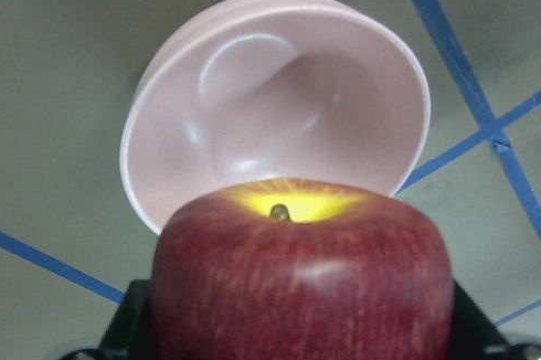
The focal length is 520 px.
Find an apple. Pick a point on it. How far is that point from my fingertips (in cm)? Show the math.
Where the fingertips would meet: pixel (290, 296), depth ≈ 15.9 cm
Apple: pixel (301, 295), depth ≈ 10.6 cm
Forward = object depth − fingertip depth = 10.6 − 15.9 = -5.3 cm
Right of the fingertips ≈ -0.1 cm
Down from the fingertips ≈ -1.3 cm
Straight-line distance = √(forward² + right² + down²) = √((-5.3)² + (-0.1)² + (-1.3)²) = 5.5 cm
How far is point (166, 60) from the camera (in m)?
0.179
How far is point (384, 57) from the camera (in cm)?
19.8
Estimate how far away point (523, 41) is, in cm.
25.6
